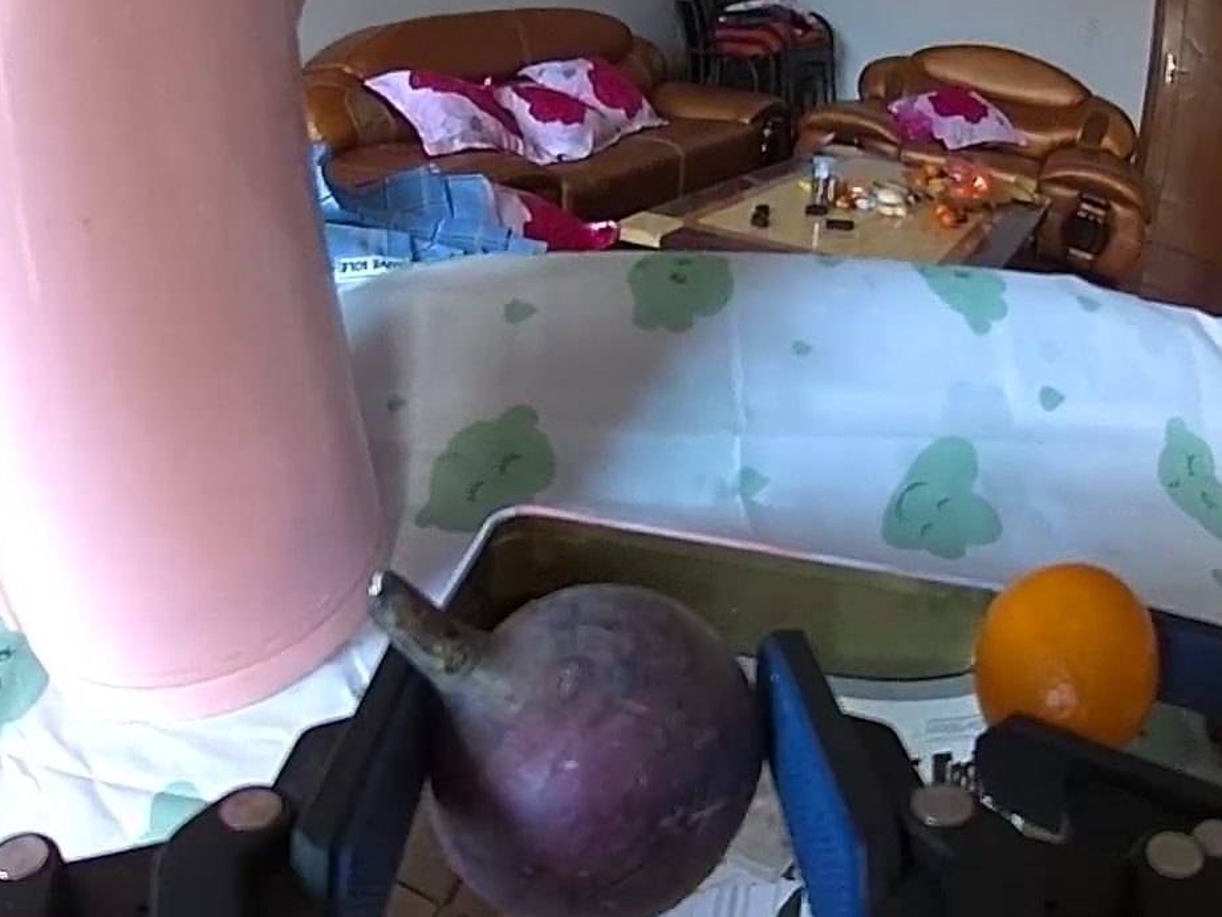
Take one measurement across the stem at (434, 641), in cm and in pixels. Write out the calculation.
True size ≈ 1.7 cm
Opposite edges: (369, 598), (474, 669)
Size in the image = √((474 - 369)² + (669 - 598)²) = 127 px
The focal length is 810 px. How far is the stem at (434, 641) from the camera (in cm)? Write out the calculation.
Distance from the camera = focal length · true size / size in the image = 810 · 1.7 / 127 = 10.8 cm
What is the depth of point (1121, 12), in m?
2.931
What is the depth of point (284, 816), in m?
0.074
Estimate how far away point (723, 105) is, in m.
3.239
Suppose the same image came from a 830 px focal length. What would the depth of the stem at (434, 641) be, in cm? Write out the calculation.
Distance from the camera = focal length · true size / size in the image = 830 · 1.7 / 127 = 11.1 cm
